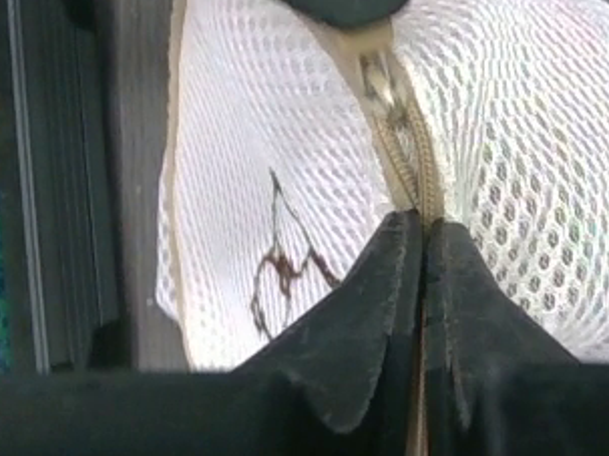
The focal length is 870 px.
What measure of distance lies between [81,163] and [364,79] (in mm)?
222

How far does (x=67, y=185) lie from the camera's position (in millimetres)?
332

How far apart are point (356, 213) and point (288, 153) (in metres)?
0.028

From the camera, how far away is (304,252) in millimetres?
199

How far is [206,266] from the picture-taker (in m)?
0.235

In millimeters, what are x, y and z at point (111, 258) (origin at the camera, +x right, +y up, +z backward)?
(-72, -11, -351)

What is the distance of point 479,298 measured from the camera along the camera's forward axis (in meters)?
0.103

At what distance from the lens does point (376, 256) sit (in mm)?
121

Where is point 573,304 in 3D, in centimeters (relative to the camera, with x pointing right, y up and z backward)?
(6.1, -1.7, -19.2)

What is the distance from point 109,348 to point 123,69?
0.364ft

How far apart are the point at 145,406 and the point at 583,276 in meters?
0.174

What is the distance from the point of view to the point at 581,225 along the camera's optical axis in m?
0.195

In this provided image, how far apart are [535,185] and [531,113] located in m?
0.017

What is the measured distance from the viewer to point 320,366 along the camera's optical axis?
0.278 ft

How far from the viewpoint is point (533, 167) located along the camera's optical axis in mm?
188

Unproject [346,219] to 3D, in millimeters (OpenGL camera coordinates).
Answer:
(9, 2, -184)

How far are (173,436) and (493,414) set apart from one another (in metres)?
0.013

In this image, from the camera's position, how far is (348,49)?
13.3 cm
